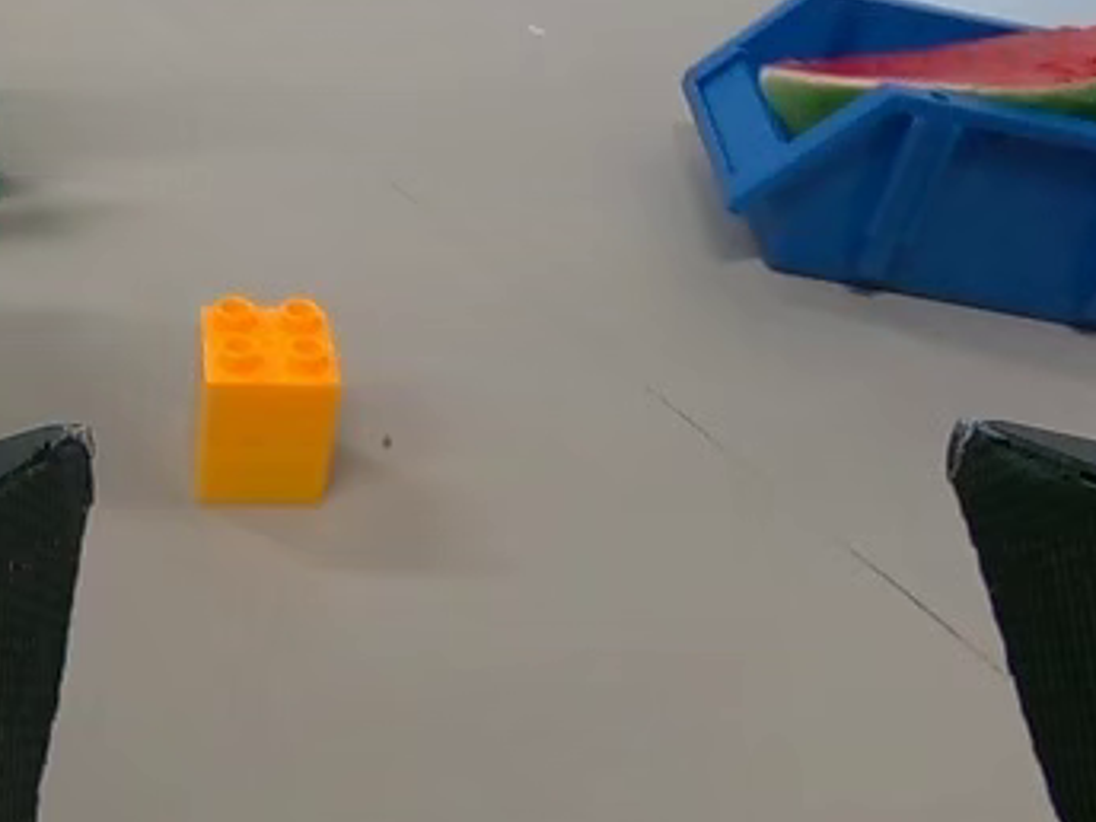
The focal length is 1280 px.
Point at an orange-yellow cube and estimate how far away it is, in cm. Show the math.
Pixel: (269, 396)
Edges: (267, 304), (267, 504)
Size in pixels = 504 − 304 = 200 px
True size ≈ 4.7 cm
Distance = focal length × true size ÷ size in pixels = 1280 × 4.7 ÷ 200 = 30.1 cm
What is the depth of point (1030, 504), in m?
0.089
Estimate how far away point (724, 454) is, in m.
0.357
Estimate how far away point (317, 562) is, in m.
0.289
